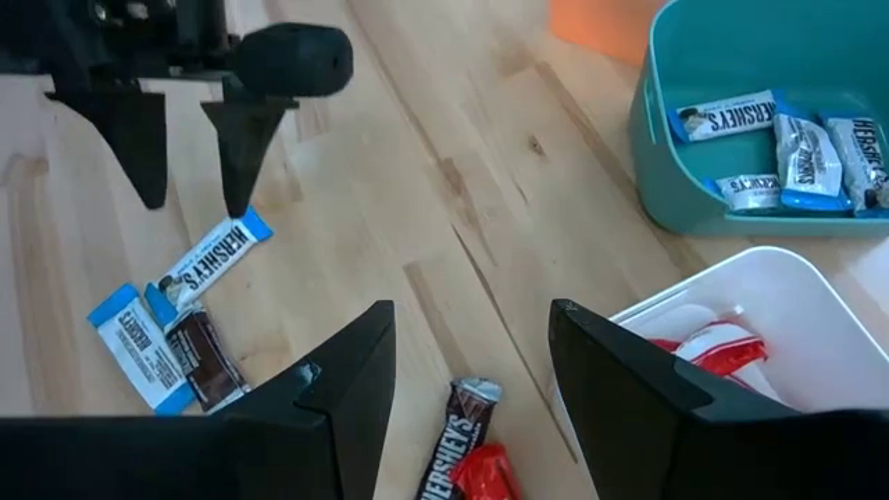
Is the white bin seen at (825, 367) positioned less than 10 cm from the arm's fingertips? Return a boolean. false
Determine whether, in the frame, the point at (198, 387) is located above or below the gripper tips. Below.
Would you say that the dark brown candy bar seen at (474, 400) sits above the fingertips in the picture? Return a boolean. False.
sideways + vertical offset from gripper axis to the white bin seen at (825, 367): Right: 18.3 cm / down: 8.1 cm.
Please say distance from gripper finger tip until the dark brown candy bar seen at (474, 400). About 17.4 cm.
